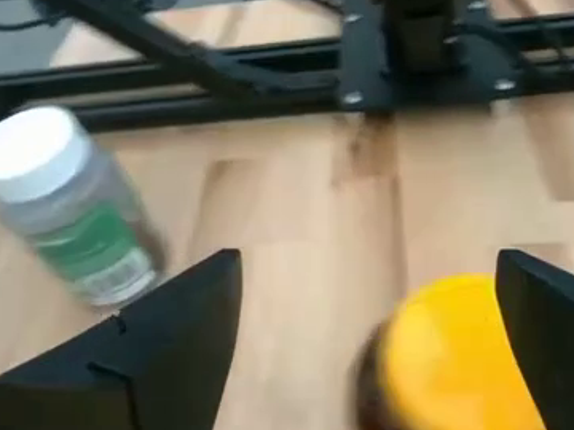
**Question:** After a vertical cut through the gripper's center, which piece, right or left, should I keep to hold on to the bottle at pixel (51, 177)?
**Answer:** Left.

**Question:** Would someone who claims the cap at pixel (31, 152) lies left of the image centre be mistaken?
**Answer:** No.

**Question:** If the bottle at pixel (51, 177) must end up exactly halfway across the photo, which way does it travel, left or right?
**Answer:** Right.

